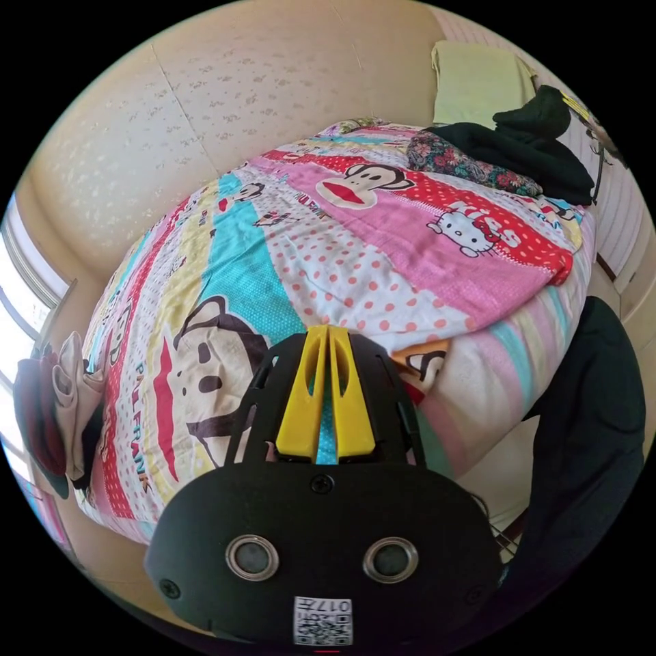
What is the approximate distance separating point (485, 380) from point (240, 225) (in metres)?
0.529

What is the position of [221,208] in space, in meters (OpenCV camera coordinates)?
(-0.373, -0.436, 0.519)

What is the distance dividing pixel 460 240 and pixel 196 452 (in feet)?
1.261

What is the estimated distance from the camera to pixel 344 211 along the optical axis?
1.071 feet

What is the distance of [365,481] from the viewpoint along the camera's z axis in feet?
0.154

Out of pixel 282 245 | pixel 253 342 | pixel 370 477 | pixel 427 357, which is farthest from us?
pixel 282 245

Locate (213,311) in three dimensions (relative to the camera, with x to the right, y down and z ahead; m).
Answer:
(-0.157, -0.032, 0.234)

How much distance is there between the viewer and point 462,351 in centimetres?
13.3

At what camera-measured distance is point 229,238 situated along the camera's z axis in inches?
14.52

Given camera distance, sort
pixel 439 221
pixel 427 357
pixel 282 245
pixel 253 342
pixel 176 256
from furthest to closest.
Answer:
1. pixel 176 256
2. pixel 282 245
3. pixel 439 221
4. pixel 253 342
5. pixel 427 357

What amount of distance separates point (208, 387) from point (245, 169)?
4.914 feet

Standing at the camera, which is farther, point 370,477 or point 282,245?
point 282,245

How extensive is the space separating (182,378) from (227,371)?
0.072 meters

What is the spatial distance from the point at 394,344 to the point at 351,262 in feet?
0.441

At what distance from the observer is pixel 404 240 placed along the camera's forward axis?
0.731 ft

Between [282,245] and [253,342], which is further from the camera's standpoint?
[282,245]

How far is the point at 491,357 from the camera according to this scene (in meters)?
0.127

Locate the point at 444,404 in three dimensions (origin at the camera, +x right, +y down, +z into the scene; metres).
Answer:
(0.086, 0.052, 0.123)

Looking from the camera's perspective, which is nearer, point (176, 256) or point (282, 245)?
point (282, 245)

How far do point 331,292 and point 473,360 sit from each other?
0.155 m

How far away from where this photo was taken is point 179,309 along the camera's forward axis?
25.8 centimetres

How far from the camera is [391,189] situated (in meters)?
0.323

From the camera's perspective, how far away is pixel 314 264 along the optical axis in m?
0.245
